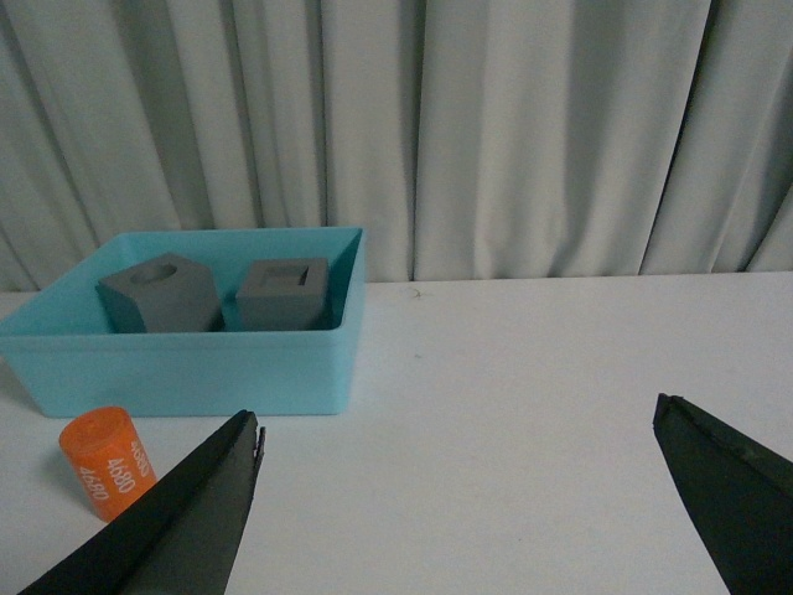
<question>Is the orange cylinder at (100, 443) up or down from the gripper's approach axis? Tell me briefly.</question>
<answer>It's down.</answer>
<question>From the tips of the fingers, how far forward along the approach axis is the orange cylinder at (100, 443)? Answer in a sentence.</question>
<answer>Along the tool axis, the orange cylinder at (100, 443) sits beyond the tool tip by 6.7 inches.</answer>
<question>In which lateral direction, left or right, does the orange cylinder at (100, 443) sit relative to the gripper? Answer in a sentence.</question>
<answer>Horizontally, the orange cylinder at (100, 443) is offset from the gripper to the left.</answer>
